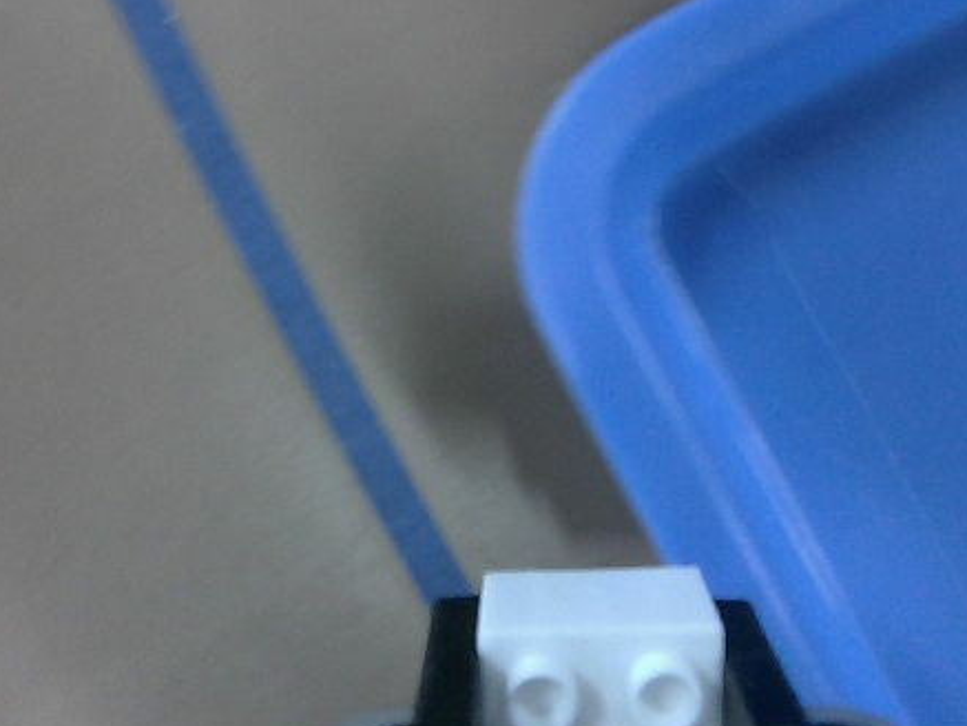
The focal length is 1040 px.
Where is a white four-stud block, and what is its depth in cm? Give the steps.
Position in the image: (598, 660)
Edges: (481, 688), (720, 688)
Apparent span = 720 - 481 = 239 px
Real span ≈ 3.0 cm
Depth = focal length × real span / apparent span = 1040 × 3.0 / 239 = 13.1 cm
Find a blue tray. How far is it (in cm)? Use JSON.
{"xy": [875, 224], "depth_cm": 19.4}
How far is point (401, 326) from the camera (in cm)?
20.3
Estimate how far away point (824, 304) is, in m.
0.196
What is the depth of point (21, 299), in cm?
20.6
